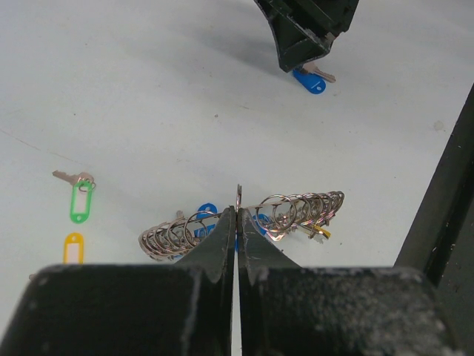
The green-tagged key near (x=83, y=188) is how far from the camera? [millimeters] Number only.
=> 336
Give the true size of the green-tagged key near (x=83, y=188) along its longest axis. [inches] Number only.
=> 1.9
